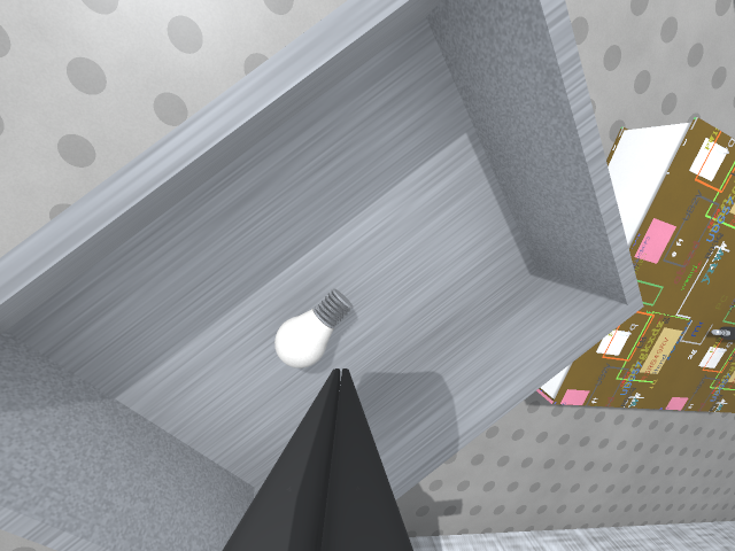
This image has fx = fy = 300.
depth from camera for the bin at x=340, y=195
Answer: 141 millimetres.
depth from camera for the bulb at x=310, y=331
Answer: 136 millimetres.
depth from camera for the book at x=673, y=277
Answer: 173 millimetres.
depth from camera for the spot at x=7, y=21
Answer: 99 millimetres.
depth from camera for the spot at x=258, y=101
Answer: 76 millimetres.
